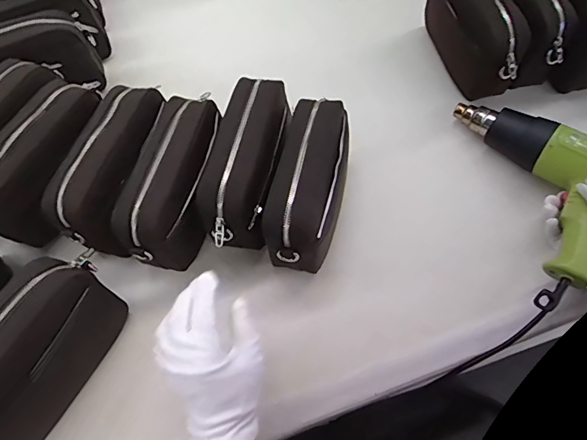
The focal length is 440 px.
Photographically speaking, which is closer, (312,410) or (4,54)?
(312,410)

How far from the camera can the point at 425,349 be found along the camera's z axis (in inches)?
18.69

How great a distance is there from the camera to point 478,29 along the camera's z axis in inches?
21.36

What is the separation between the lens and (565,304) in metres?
0.480

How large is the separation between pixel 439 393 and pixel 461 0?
53.9cm

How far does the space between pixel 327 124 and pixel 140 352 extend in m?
0.343

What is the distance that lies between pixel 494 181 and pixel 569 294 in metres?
0.179

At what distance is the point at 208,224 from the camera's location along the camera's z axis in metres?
0.477

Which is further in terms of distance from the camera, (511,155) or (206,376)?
(511,155)

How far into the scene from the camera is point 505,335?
1.525ft

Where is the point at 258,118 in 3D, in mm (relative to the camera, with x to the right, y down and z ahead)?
(-39, -115, 503)

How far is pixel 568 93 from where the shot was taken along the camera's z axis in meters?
0.607

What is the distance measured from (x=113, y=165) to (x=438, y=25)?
490 mm

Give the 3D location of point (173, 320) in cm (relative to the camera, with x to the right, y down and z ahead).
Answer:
(-10.9, 9.2, 40.7)

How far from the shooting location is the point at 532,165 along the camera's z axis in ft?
1.803

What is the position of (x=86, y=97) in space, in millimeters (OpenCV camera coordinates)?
(-249, -149, 550)

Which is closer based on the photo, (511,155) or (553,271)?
(553,271)

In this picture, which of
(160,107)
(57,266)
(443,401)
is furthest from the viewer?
(443,401)

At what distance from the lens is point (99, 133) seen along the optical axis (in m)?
0.509

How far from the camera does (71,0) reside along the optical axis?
638mm

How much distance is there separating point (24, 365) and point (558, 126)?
0.636 meters

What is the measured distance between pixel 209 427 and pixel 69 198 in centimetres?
27.3

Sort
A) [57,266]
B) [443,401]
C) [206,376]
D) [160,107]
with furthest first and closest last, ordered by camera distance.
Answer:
[443,401] → [160,107] → [57,266] → [206,376]
